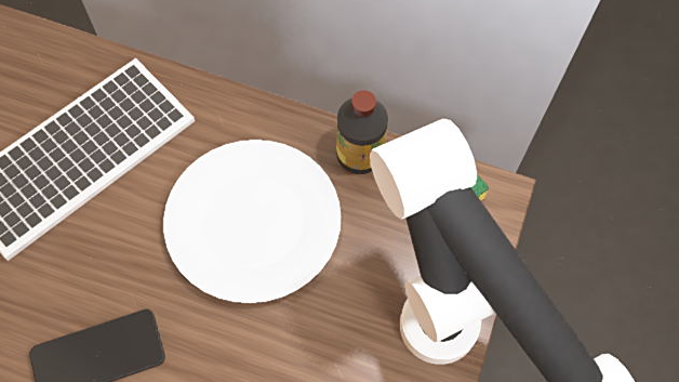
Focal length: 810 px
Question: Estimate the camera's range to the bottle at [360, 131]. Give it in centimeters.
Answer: 100.8

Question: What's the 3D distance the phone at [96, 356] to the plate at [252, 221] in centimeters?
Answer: 25.3

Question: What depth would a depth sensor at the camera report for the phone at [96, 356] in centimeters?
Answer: 99.0

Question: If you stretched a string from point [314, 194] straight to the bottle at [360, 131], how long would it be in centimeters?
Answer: 12.2

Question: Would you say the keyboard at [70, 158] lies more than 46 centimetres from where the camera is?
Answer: Yep.

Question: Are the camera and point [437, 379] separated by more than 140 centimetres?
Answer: Nope.

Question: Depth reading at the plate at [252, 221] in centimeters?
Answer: 107.0

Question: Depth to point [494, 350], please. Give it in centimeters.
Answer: 183.8

